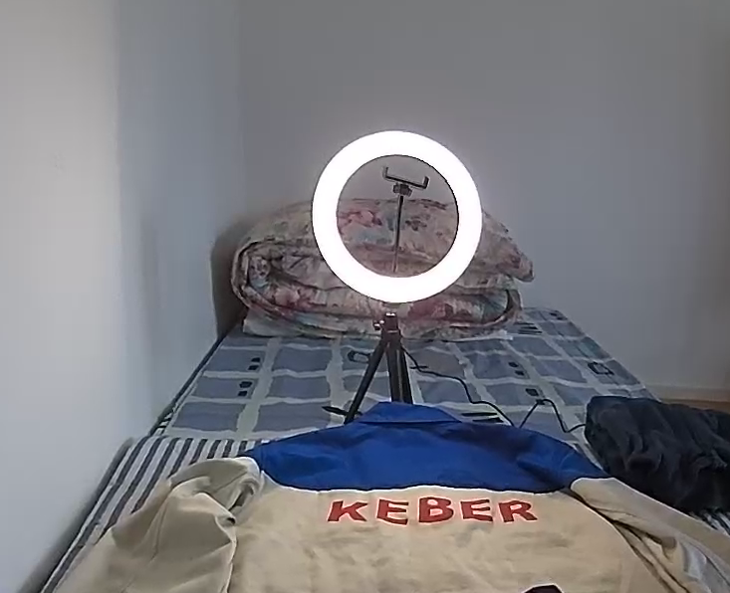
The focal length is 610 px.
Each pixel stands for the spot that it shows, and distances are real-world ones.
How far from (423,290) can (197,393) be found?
0.484m

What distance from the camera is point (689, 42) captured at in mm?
1803

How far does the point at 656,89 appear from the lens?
183.8 cm

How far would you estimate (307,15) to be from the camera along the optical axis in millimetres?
1776

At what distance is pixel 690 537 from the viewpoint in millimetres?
597

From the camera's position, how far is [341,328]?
4.892 feet

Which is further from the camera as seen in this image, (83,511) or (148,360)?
(148,360)

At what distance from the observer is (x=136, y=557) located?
0.567m

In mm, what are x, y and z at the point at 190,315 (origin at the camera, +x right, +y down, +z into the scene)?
(-357, 36, 1231)

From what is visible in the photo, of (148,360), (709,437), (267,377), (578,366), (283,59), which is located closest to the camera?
(709,437)

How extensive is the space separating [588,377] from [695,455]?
22.53 inches

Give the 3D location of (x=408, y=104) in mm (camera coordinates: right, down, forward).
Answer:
(150, -595, 1842)

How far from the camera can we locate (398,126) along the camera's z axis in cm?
185.3

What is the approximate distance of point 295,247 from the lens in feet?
4.708

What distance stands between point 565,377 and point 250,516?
0.862 m

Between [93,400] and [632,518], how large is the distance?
0.693 m

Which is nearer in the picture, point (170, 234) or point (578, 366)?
point (170, 234)

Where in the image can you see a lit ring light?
(397, 230)
